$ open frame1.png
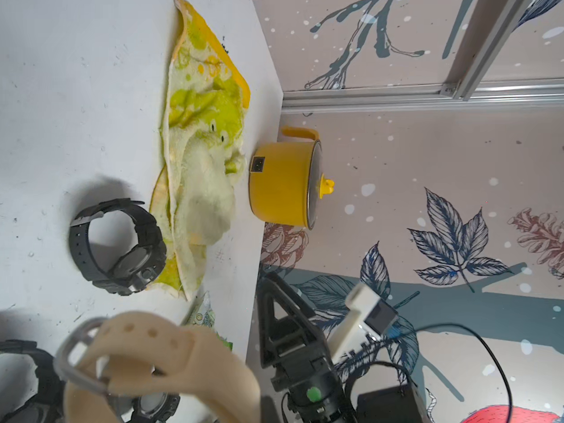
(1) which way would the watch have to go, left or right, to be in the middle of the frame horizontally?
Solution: right
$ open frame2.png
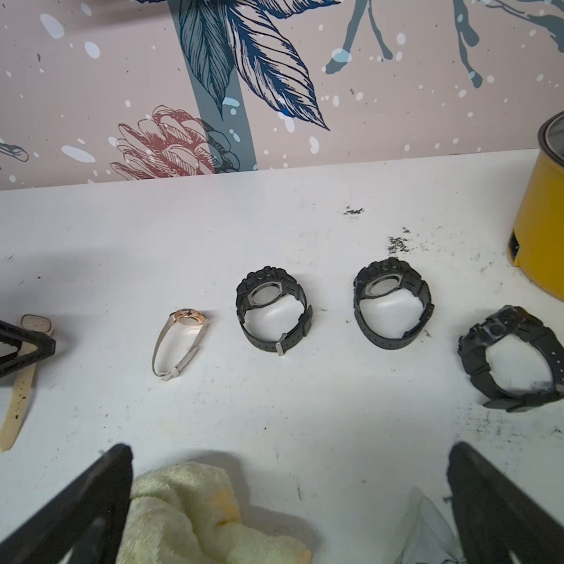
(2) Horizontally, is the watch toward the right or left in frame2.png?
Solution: right
